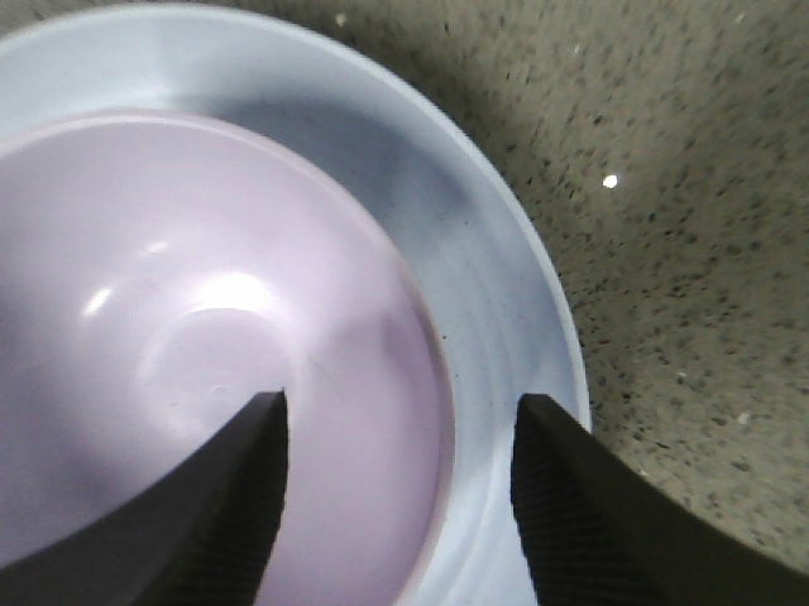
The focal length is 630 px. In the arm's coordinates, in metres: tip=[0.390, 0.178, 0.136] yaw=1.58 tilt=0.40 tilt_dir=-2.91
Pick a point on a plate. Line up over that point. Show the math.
Plate: at (262, 75)
Going straight down, the gripper lands at: (412, 415)
Error right in the picture ≈ -0.043 m
Error up in the picture ≈ 0.087 m
Picture right, in the arm's axes = (cos(yaw), sin(yaw)) = (cos(1.58), sin(1.58)) = (-0.009, 1.000)
Picture up, in the arm's axes = (-sin(yaw), cos(yaw)) = (-1.000, -0.009)
Move = error right × picture right + error up × picture up = -0.043 × (-0.009, 1.000) + 0.087 × (-1.000, -0.009) = (-0.087, -0.044) m
Target = tip + move = (0.390, 0.178) + (-0.087, -0.044) = (0.303, 0.134) m
Length of the move = √((-0.087)² + (-0.044)²) = 0.097 m
Lined up before the move (within 0.02 m)? 0.097 ≥ 0.02, so no
